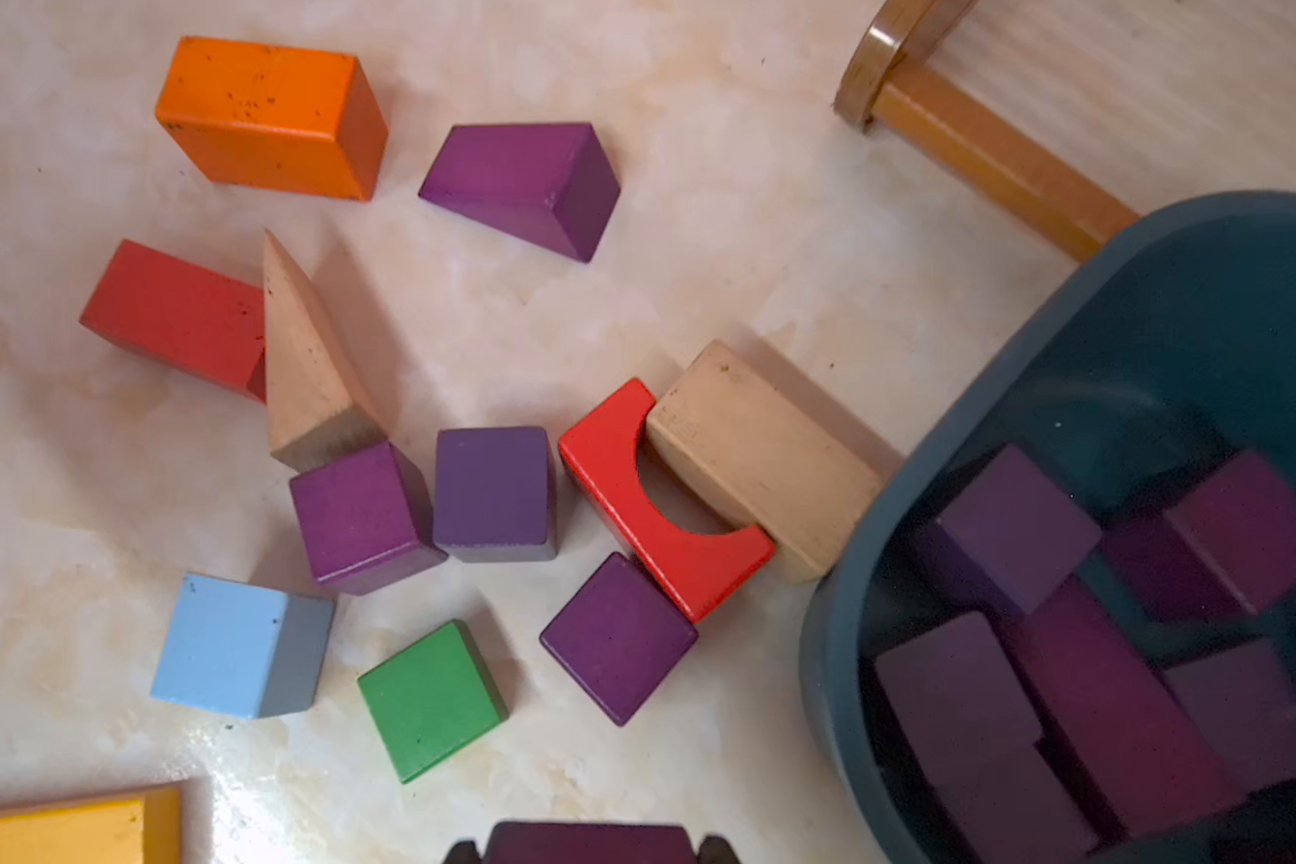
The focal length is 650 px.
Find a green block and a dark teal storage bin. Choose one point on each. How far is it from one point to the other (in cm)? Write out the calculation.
Green block: at (431, 691), depth ≈ 17.3 cm
Dark teal storage bin: at (1267, 321), depth ≈ 15.6 cm
Gap across the image ≈ 22.3 cm
Depth gap = 17.3 − 15.6 = 1.7 cm
Straight-line distance = √(gap across the image² + depth gap²) = √(22.3² + 1.7²) = 22.4 cm
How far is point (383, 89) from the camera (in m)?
0.23
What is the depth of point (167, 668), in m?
0.16
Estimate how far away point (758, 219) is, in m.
0.21
